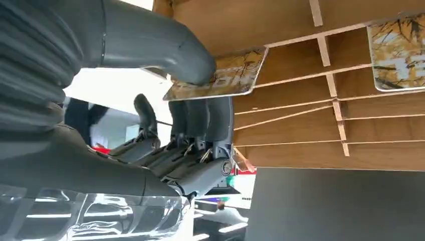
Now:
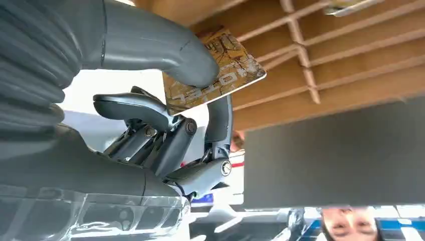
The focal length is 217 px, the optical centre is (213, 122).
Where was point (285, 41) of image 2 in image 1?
[321, 93]
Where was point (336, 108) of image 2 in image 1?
[367, 166]
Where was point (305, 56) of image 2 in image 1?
[340, 111]
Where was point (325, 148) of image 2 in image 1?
[347, 201]
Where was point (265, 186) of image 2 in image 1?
[274, 225]
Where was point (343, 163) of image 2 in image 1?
[365, 225]
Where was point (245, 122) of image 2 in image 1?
[263, 158]
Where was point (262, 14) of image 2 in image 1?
[297, 63]
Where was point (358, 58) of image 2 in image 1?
[404, 119]
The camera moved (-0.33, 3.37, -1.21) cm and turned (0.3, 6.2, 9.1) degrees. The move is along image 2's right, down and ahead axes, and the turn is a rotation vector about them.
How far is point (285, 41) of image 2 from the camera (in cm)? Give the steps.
In image 1: (321, 93)
Lens distortion: small
Without the rotation = (321, 93) rotated by (-0.3, -6.2, -9.1) degrees = (288, 81)
Parallax in y = 81 - 41 = 40 px
Pixels from centre = 81 - 122 = -41 px
Depth = (focal length * move down - pixels from centre * move ahead) / parallax = (217 * 3.37 - (-41) * (-1.21)) / 40 = (731.29 - 49.61) / 40 = 681.68 / 40 = 17.0 cm
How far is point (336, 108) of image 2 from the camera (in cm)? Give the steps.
In image 1: (367, 166)
Lens distortion: small
Without the rotation = (367, 166) rotated by (-0.3, -6.2, -9.1) degrees = (339, 143)
Parallax in y = 143 - 108 = 35 px
Pixels from centre = 143 - 122 = 21 px
Depth = (focal length * move down - pixels from centre * move ahead) / parallax = (217 * 3.37 - 21 * (-1.21)) / 35 = (731.29 - (-25.41)) / 35 = 756.7 / 35 = 21.6 cm
